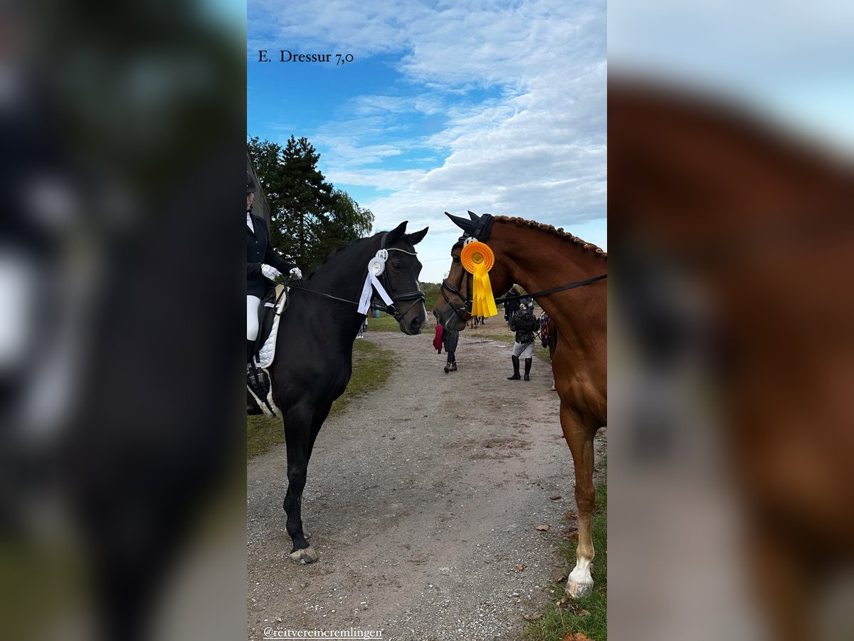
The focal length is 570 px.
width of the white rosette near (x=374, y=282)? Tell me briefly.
Something like 0.17 metres.

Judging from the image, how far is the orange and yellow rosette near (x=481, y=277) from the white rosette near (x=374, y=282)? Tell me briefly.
Close to 0.71 metres.

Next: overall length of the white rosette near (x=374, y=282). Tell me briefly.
0.35 metres end to end.

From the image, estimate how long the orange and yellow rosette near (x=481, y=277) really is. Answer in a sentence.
I make the orange and yellow rosette near (x=481, y=277) about 0.34 metres.

